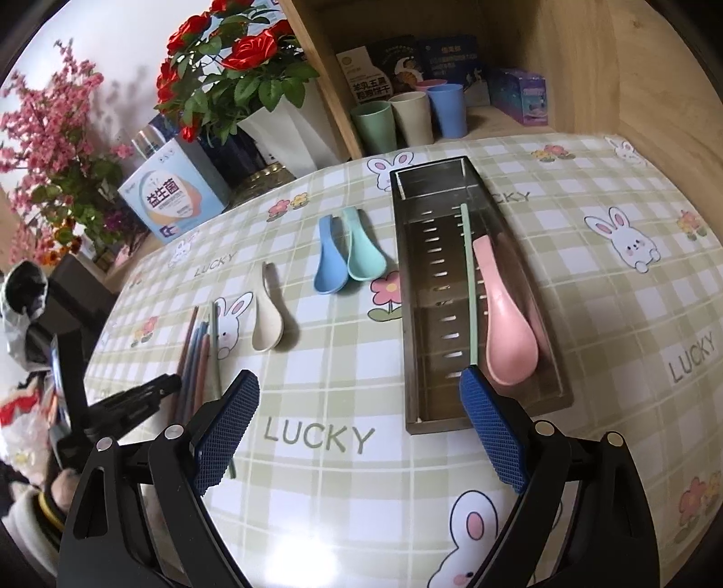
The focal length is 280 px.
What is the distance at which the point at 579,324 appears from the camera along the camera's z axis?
165mm

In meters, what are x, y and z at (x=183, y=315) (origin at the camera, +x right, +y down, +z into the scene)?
(-0.253, 0.023, 0.352)

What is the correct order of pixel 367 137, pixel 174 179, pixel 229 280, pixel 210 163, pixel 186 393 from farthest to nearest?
pixel 210 163, pixel 174 179, pixel 367 137, pixel 229 280, pixel 186 393

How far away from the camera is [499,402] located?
82 millimetres

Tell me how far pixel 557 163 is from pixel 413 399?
384 mm

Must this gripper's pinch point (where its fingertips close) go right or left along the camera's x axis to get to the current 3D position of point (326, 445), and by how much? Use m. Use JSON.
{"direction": "left", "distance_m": 0.023}

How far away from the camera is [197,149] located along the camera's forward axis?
51.3 cm

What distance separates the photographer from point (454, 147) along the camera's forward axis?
1.231 feet

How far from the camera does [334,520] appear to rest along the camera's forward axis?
0.15 metres

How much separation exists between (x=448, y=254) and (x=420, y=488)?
201mm

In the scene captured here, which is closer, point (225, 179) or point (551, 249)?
point (551, 249)

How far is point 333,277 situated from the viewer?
26.9 cm

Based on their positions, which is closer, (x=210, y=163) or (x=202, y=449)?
(x=202, y=449)

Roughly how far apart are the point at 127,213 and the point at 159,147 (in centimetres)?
41.2

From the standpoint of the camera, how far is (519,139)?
35.0 cm

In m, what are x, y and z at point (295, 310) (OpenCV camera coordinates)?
(-0.061, 0.010, 0.277)

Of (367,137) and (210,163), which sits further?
(210,163)

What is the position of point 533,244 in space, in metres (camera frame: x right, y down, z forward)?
(0.169, -0.054, 0.224)

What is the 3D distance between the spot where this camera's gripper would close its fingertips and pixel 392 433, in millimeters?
75

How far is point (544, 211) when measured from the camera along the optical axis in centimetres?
24.3

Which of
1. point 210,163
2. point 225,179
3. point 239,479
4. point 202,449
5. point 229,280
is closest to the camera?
point 202,449

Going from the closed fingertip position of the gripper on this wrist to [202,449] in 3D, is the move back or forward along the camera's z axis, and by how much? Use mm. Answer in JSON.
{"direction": "back", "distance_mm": 64}

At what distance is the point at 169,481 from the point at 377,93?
0.67 metres

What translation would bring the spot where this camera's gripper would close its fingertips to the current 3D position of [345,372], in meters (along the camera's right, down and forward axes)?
(-0.010, 0.021, 0.088)

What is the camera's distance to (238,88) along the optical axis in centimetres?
28.5

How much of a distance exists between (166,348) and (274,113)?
15.29 inches

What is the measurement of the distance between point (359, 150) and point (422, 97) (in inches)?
6.08
